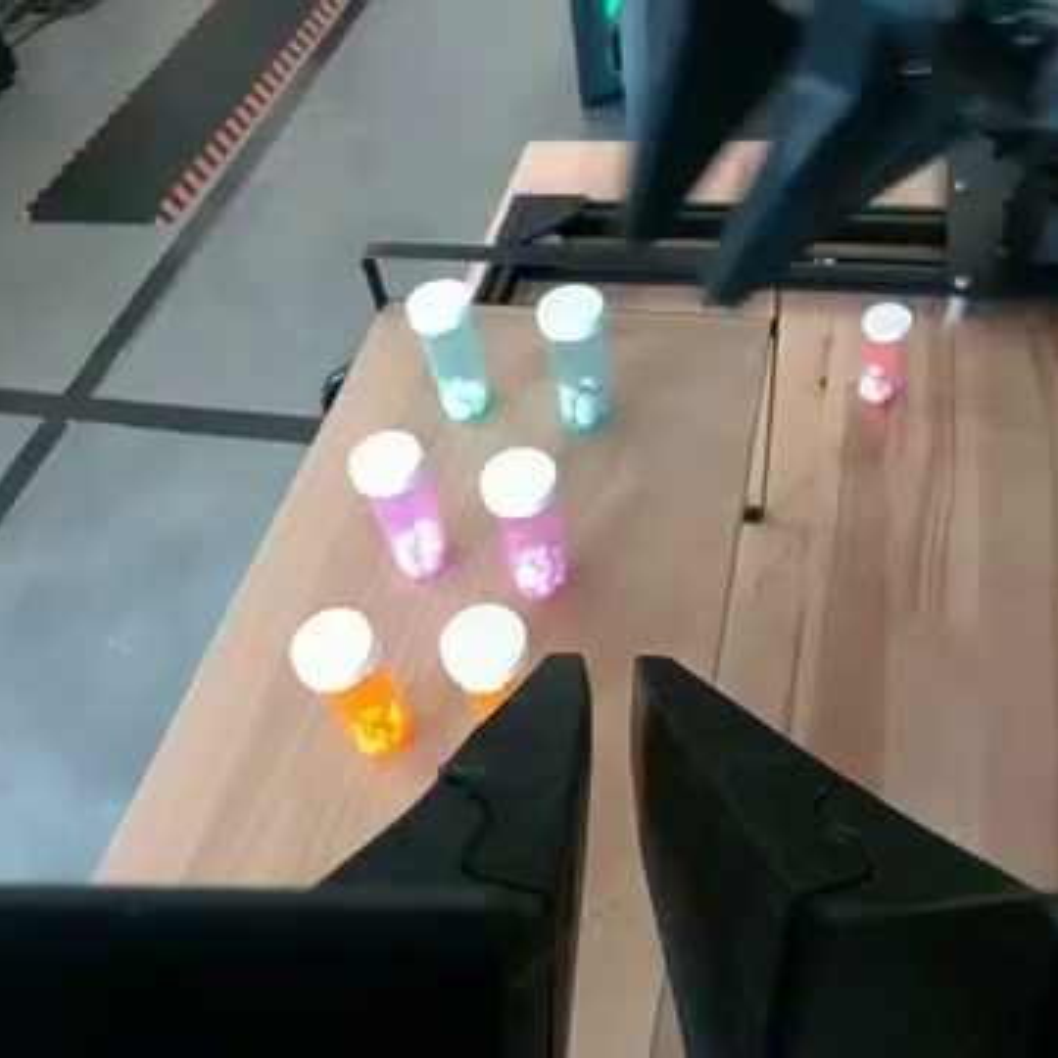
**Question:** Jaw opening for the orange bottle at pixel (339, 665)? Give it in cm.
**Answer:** Around 2.1 centimeters, I'd say.

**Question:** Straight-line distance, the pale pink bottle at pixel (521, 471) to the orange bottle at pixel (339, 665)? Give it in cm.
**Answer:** 9.0 centimeters

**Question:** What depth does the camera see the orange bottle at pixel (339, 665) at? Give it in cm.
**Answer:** Roughly 29.2 centimeters from the viewpoint.

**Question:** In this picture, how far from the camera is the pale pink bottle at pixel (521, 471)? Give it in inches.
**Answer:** About 12.8 inches.

